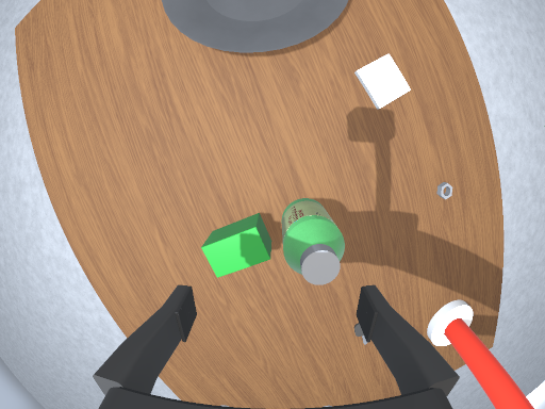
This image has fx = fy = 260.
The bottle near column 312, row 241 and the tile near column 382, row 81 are 8 inches apart.
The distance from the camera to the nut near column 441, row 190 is 11 inches.
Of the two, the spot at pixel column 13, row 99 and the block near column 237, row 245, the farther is the spot at pixel column 13, row 99.
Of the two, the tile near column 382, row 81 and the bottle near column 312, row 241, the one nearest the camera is the bottle.
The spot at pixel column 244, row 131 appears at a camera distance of 11 inches.
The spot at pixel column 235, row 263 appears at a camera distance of 11 inches.
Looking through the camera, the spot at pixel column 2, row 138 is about 43 inches away.
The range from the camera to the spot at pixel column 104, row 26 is 10 inches.
